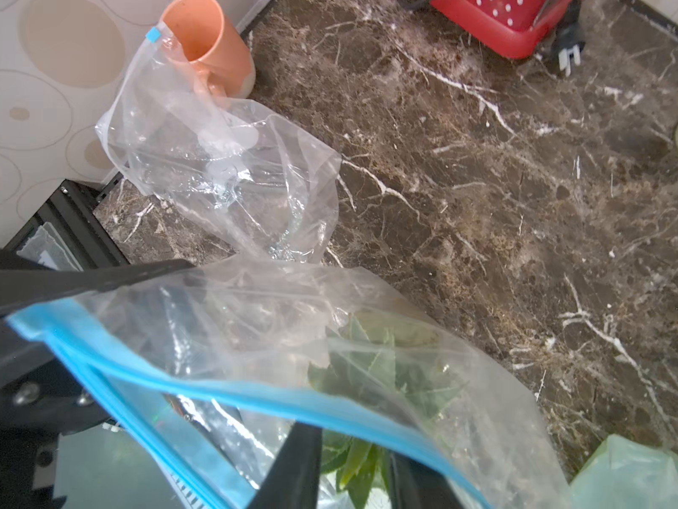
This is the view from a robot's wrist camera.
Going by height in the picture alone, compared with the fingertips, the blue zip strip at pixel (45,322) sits higher.
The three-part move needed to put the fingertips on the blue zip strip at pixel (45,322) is 9.4 cm left, 3.2 cm up and 0.5 cm forward.
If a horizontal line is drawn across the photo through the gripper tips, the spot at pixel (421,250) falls above it.
